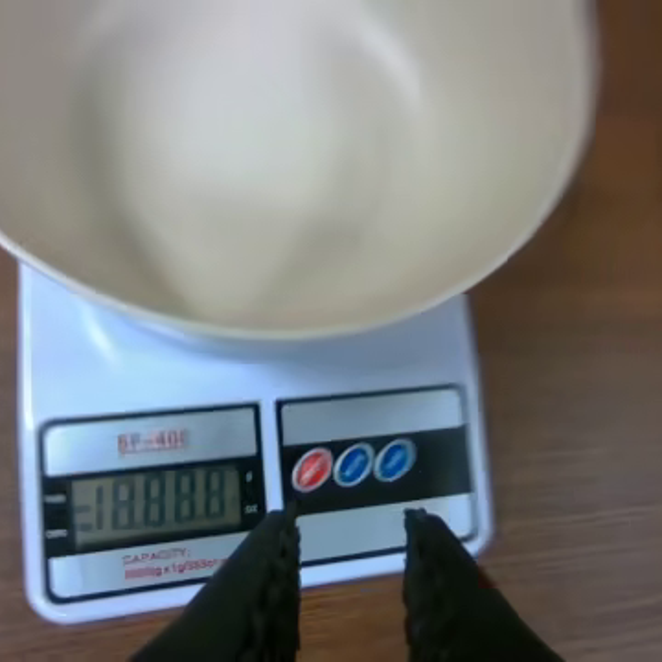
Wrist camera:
From the camera, how far is the blue MODE button at [399, 453] in mm? Answer in a sentence.
The blue MODE button at [399, 453] lies at roughly 207 millimeters from the camera.
How far must you still advance to be level with the small white digital scale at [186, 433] in mm? Answer in a sentence.
The forward distance from the fingertips along the approach axis to the small white digital scale is 88 millimeters.
What's the lateral misalignment of the blue MODE button at [399, 453] relative to the jaws in mm? Answer in a sentence.
Relative to the jaws, the side-to-side position of the blue MODE button at [399, 453] is 14 millimeters right.
